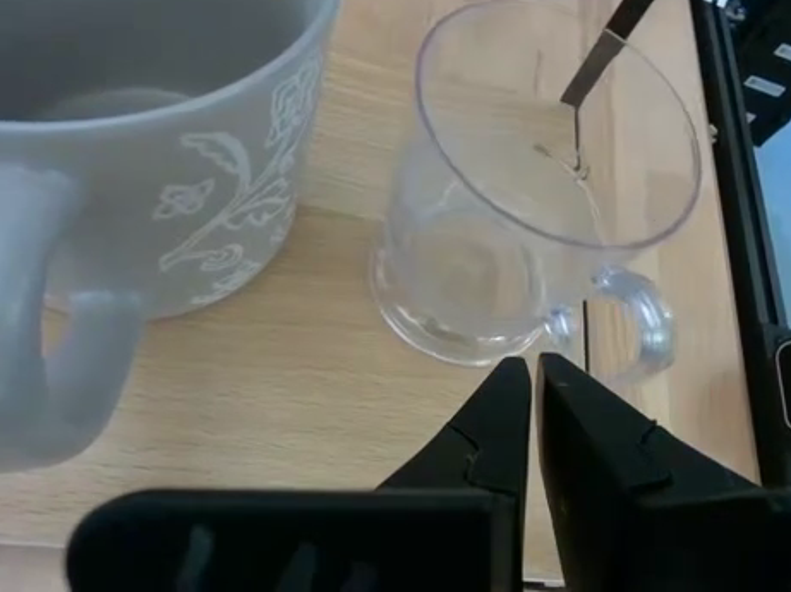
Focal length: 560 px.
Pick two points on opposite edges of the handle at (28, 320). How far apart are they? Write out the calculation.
Actual size ~ 4.4 cm
Edge pixels: (28, 170), (28, 467)
Apparent size = 467 - 170 = 297 px
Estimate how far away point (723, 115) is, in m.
0.36
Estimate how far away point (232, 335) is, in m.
0.16
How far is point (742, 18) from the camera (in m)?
0.53
